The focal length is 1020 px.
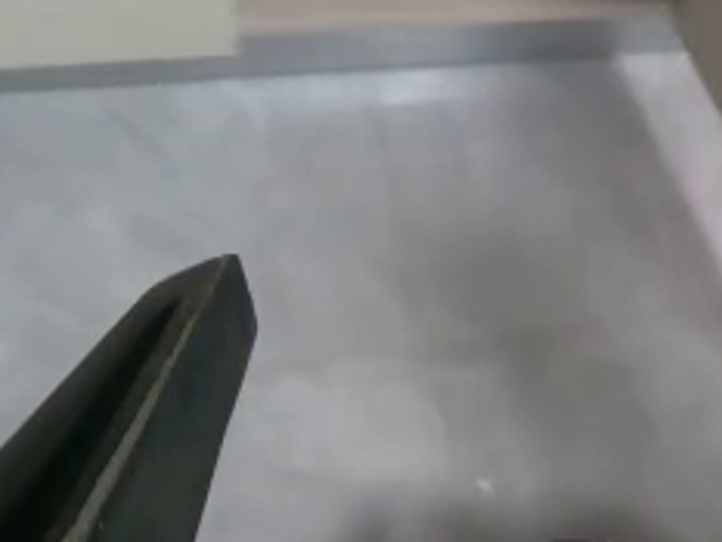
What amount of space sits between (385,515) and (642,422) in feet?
0.77

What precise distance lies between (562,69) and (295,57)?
0.913ft

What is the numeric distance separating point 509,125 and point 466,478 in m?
0.34

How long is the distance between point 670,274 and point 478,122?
0.23 meters

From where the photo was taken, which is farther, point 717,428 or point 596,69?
point 596,69

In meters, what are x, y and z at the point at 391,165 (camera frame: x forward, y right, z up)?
(0.902, 0.029, 0.091)

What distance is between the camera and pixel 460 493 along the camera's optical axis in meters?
0.79

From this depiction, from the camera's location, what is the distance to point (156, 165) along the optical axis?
34.69 inches

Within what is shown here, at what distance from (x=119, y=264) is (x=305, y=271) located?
146 mm

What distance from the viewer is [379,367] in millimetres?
831

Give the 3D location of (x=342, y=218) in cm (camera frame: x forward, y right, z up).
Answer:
(87.9, -1.4, 4.3)

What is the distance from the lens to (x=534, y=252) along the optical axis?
2.891 feet

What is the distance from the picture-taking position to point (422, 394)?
2.703 ft

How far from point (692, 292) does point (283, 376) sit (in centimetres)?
37.3

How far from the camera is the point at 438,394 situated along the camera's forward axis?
32.46 inches

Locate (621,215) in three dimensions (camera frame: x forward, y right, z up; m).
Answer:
(0.904, 0.240, 0.050)

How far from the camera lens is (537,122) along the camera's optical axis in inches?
36.73

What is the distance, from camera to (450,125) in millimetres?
924

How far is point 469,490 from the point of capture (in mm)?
793
